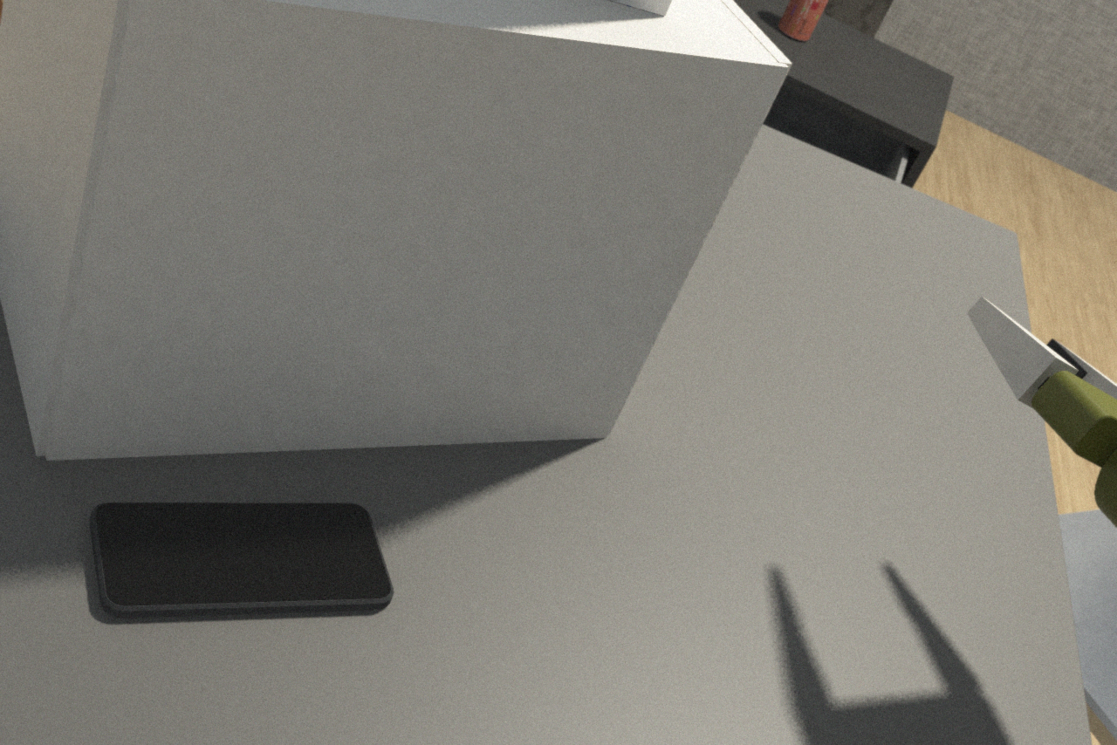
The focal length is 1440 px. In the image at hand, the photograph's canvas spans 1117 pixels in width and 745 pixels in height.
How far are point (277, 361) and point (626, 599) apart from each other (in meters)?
0.23

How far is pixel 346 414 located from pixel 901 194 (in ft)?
2.40

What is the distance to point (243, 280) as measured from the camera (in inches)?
27.72

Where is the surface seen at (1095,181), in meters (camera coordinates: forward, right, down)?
(4.048, 1.510, -0.536)

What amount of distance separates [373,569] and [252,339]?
133 mm

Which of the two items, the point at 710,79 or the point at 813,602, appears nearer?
the point at 710,79

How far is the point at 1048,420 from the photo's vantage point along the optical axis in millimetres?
761

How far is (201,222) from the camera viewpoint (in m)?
0.67

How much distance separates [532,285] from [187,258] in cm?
19.3

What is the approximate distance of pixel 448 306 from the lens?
773 mm

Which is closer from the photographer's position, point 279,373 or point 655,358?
point 279,373

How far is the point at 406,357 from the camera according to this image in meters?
0.79

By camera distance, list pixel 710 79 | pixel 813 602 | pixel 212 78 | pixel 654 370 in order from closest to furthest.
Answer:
1. pixel 212 78
2. pixel 710 79
3. pixel 813 602
4. pixel 654 370

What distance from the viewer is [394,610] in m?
0.74

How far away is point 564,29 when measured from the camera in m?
0.69

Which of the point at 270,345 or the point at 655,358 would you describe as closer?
the point at 270,345

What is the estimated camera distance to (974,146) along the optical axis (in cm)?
394.0

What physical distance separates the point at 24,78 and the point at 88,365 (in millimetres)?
163

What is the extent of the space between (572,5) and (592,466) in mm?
291

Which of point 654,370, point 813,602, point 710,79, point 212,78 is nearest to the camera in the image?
point 212,78

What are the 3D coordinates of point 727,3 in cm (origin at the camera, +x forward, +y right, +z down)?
(79.3, 9.3, -20.3)

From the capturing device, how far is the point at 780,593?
85.0cm

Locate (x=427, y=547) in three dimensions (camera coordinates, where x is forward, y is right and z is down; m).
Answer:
(0.778, -0.071, 0.095)
